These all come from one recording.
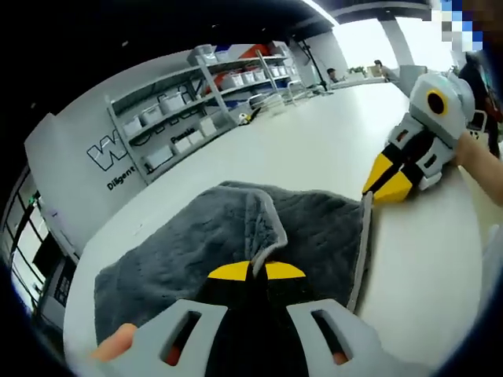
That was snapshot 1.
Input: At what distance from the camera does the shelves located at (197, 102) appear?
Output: 6.5 feet
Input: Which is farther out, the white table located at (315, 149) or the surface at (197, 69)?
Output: the surface at (197, 69)
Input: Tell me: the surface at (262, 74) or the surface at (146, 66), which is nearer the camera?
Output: the surface at (146, 66)
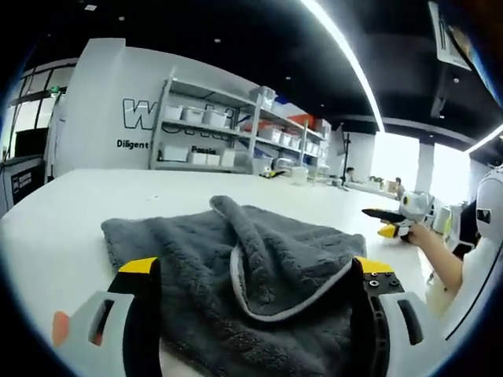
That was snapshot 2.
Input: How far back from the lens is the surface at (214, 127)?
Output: 7.0 feet
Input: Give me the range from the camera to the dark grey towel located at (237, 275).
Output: 0.4 feet
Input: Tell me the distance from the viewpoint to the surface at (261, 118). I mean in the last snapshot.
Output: 11.0 feet
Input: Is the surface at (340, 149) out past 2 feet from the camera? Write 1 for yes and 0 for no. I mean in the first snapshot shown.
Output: 0
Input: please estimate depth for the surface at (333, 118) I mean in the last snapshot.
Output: 15.8 feet
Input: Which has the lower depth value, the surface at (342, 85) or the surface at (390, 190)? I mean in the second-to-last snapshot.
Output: the surface at (390, 190)
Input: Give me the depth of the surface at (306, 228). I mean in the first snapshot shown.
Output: 0.5 feet
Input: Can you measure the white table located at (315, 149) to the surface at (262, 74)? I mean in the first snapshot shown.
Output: 11.2 feet
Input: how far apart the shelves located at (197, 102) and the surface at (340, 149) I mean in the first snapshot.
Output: 7.4 feet
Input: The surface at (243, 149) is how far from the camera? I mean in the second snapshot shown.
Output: 10.6 feet
